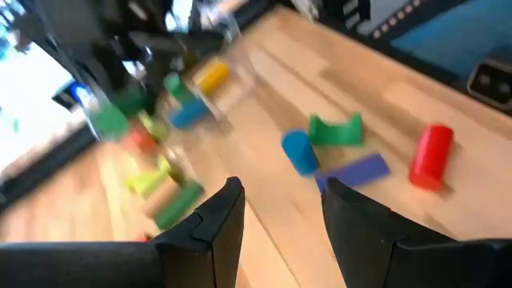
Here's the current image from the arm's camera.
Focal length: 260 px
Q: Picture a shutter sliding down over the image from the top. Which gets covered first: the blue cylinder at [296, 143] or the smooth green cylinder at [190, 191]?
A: The blue cylinder.
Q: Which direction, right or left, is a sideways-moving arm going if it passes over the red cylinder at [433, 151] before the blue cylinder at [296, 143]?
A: Left.
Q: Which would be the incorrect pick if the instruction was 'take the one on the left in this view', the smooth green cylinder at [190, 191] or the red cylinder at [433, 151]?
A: The red cylinder.
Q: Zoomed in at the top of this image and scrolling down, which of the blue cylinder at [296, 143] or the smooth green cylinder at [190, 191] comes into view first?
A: The blue cylinder.
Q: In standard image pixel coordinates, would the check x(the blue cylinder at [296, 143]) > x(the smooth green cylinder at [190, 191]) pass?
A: Yes.
